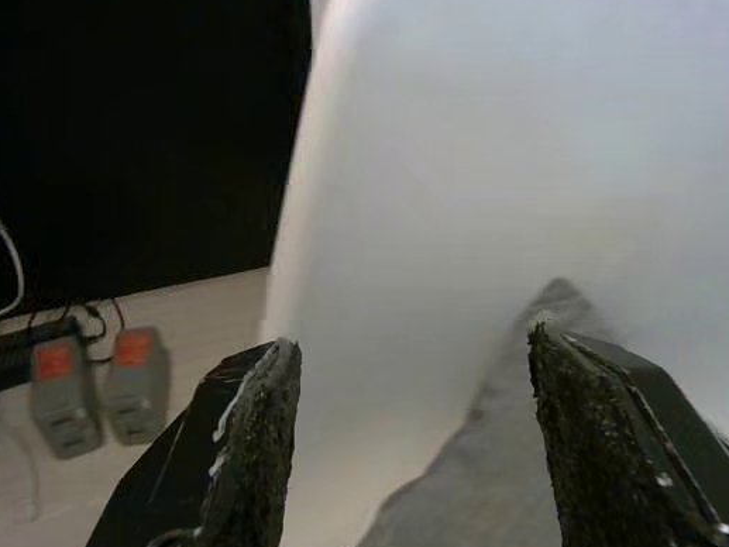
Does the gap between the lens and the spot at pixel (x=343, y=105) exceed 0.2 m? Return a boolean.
True
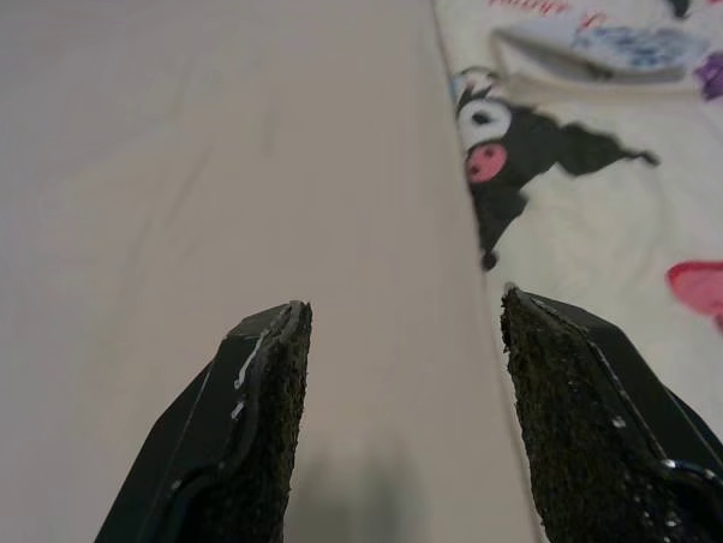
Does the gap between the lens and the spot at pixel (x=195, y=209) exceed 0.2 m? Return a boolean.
True
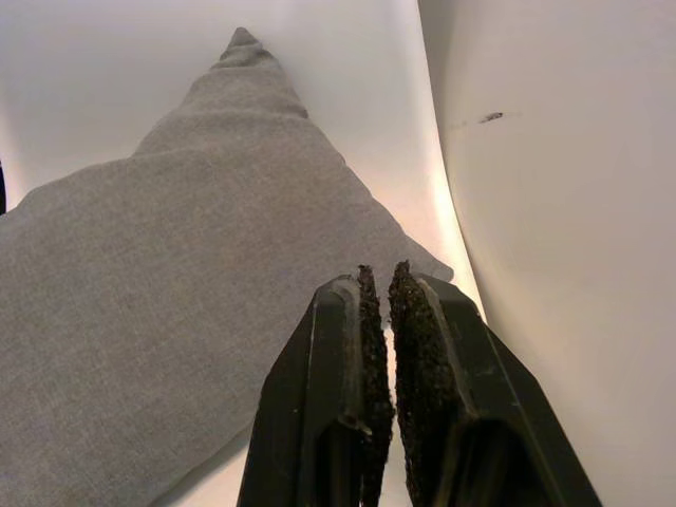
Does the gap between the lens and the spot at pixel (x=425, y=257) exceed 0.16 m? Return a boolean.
True
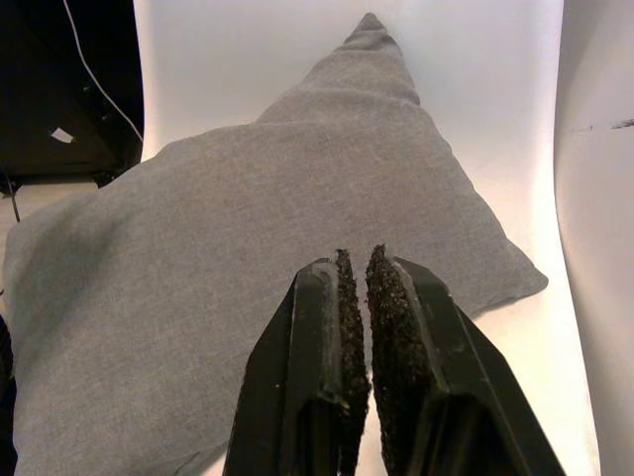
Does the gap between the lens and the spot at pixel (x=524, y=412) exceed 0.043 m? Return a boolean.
True
